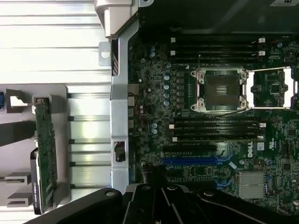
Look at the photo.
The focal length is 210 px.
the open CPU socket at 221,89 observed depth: 35.5 cm
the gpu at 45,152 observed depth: 30.2 cm
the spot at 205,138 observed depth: 35.5 cm
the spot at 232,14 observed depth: 28.0 cm
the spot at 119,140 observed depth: 20.2 cm
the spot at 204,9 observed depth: 25.0 cm
